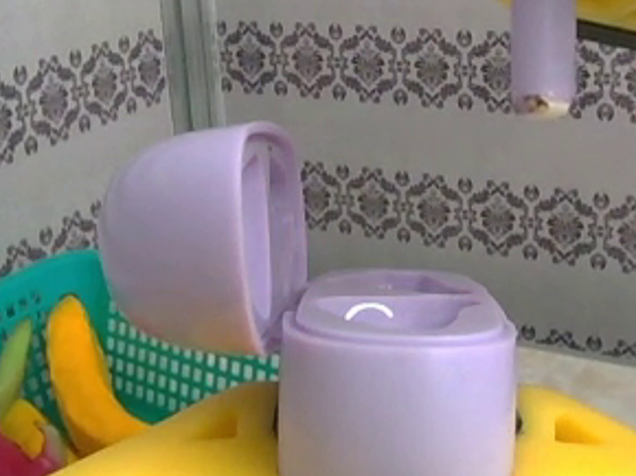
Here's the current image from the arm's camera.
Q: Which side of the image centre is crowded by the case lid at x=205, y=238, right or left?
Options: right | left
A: left
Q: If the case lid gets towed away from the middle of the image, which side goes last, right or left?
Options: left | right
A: right
